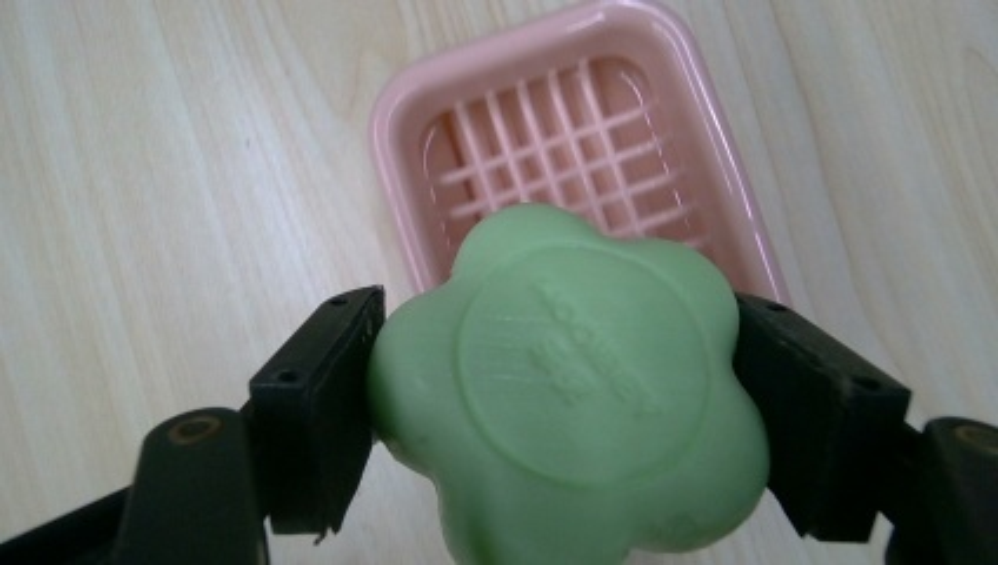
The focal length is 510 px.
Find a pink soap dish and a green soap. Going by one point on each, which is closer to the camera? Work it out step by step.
Pink soap dish: at (559, 114), depth ≈ 14.4 cm
Green soap: at (563, 403), depth ≈ 6.6 cm
Depths: 6.6 < 14.4
Answer: green soap
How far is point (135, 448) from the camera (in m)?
0.162
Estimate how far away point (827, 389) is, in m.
0.065
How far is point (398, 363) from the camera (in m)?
0.070
